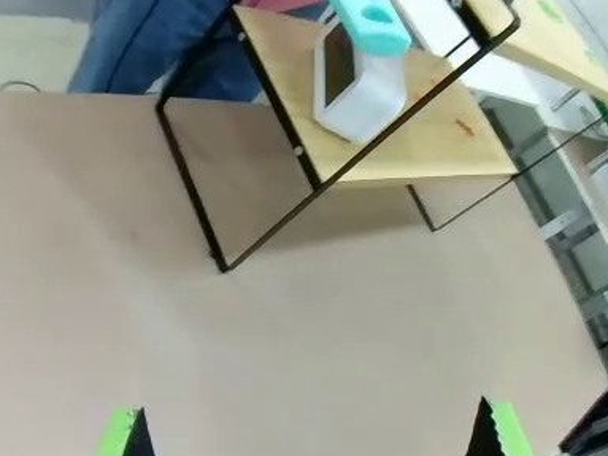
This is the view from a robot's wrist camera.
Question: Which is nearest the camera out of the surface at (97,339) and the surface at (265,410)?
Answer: surface at (97,339)

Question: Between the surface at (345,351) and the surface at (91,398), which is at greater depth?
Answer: surface at (345,351)

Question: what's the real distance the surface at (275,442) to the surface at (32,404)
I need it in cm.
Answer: 22.3

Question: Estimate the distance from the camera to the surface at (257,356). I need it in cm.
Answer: 54.1

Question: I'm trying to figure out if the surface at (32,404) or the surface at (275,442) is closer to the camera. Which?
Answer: surface at (32,404)

